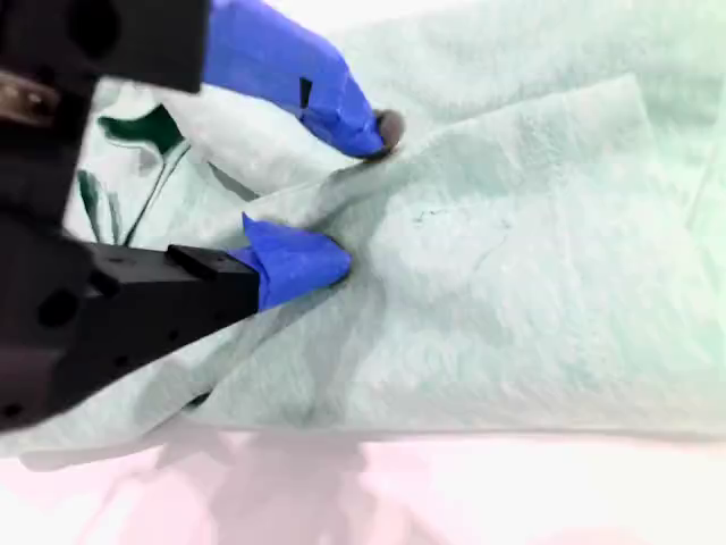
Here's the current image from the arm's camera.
Distance of the point at [335, 462] relative to the point at [638, 512], in centimeters? 7.8 cm
I need to know which of the point at [383, 492] and the point at [668, 481] is farther from the camera. The point at [383, 492]
Does the gap between the lens and the point at [335, 462] exceed 27 cm? (yes/no) No
camera to the point at [553, 475] distance pls
In centimeters, please. 11.6 cm
How far is the point at [638, 512] from where the picture was taken, in centimeters? 10.6 cm
